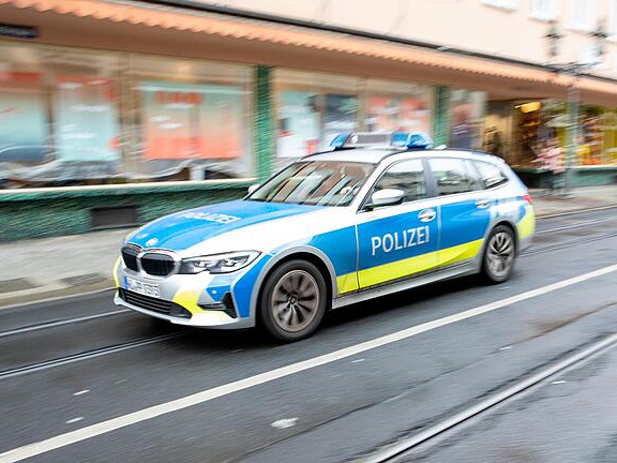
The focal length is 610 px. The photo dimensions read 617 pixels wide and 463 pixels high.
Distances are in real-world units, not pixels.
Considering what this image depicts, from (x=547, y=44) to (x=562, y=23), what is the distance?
1516 mm

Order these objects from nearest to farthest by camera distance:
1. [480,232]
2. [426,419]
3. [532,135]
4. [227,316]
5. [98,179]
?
1. [426,419]
2. [227,316]
3. [480,232]
4. [98,179]
5. [532,135]

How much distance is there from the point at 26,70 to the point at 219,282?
7.68m

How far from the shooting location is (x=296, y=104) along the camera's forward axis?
14.1m

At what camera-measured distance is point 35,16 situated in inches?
372

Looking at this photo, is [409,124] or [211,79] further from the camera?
[409,124]

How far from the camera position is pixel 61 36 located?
1048 centimetres

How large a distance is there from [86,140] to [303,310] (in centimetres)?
758

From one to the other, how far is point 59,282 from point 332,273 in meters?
4.03

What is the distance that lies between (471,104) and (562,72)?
119 inches

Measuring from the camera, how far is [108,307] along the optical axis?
663cm

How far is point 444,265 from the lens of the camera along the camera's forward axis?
646 cm

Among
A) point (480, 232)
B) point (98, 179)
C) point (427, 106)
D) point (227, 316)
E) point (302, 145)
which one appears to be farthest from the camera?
point (427, 106)

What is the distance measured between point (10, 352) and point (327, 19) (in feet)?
35.8

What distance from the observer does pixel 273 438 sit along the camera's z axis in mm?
3515

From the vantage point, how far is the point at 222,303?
478 centimetres

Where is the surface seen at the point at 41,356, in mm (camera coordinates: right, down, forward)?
(-2159, 1010, 5043)

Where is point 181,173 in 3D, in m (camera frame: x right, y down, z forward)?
(-2.58, -1.19, 12.55)

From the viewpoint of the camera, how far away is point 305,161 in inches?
270

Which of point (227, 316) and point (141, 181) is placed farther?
point (141, 181)

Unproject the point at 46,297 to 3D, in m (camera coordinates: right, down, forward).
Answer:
(-3.01, 0.76, 7.16)

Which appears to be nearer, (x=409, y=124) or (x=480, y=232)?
(x=480, y=232)

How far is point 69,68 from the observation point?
36.0 feet
